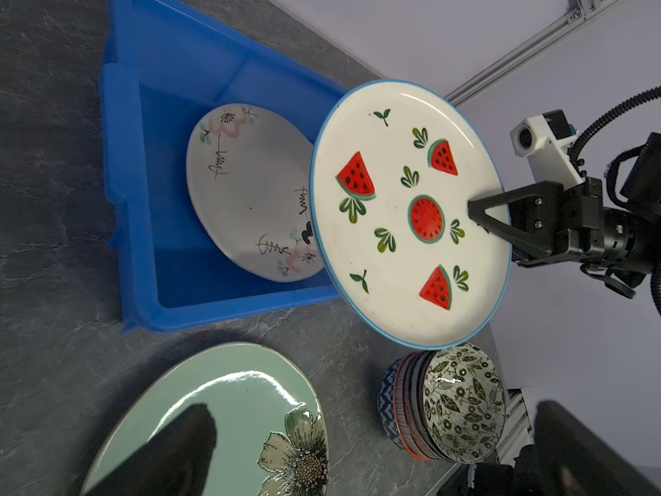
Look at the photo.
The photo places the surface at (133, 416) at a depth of 9.7 inches.
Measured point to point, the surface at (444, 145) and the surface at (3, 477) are 14.8 inches apart.
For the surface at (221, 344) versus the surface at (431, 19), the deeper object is the surface at (431, 19).
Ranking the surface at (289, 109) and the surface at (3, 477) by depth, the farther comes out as the surface at (289, 109).
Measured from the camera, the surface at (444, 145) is 11.3 inches away.
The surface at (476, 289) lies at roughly 10.7 inches from the camera.
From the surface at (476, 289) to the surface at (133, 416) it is 10.8 inches.
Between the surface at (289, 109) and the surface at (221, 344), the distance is 10.8 inches.
